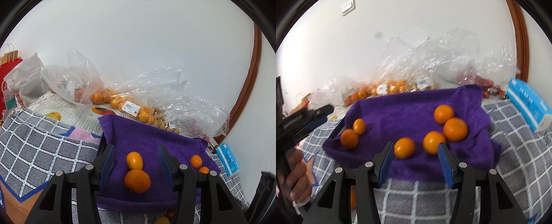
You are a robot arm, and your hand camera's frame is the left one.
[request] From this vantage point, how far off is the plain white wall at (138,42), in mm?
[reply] The depth is 320 millimetres.
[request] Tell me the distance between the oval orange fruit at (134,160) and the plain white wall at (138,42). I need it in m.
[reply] They're about 0.387 metres apart.
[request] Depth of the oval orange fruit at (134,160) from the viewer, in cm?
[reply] Roughly 18.4 centimetres.
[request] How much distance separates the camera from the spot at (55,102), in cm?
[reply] Approximately 25.3 centimetres.
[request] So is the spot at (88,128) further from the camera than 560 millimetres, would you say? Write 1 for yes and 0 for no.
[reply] 0
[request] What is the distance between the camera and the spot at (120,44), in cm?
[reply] About 32.0 centimetres.
